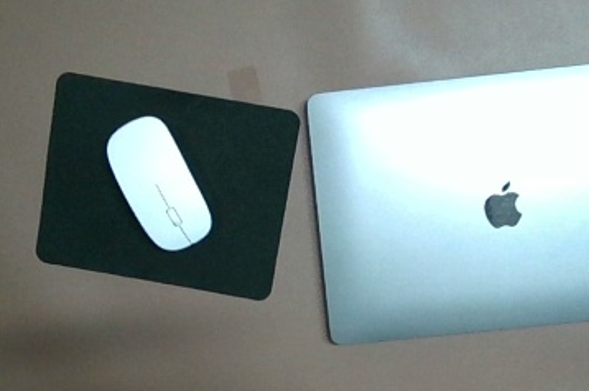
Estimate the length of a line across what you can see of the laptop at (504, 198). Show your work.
Actual span ~ 20.9 cm
Edges: (492, 76), (518, 328)
Span in pixels = sqrt((518 - 492)**2 + (328 - 76)**2) = 253 px
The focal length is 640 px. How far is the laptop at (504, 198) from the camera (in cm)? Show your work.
Distance = focal length * actual span / span in pixels = 640 * 20.9 / 253 = 52.9 cm
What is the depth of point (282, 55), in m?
0.52
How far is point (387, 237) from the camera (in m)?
0.53
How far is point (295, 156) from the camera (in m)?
0.53
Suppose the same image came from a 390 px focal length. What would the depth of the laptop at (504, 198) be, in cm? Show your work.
Distance = focal length * actual span / span in pixels = 390 * 20.9 / 253 = 32.2 cm
